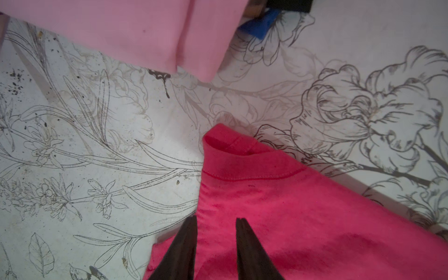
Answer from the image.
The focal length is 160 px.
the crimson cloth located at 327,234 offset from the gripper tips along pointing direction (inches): 0.6
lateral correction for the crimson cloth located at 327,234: right
